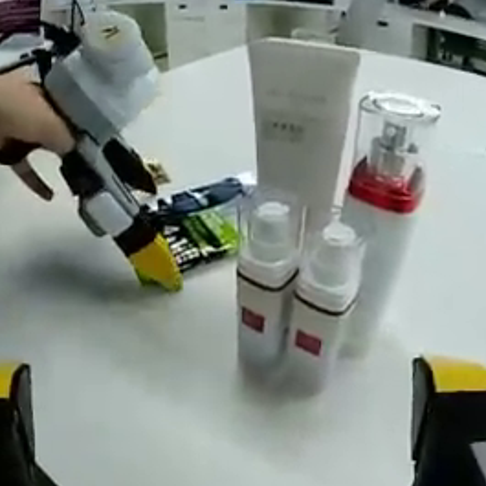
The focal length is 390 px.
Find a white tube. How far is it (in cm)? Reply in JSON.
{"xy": [303, 83], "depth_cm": 18.9}
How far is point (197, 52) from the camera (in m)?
2.918
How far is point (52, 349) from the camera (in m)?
0.252
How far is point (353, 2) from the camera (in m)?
2.070
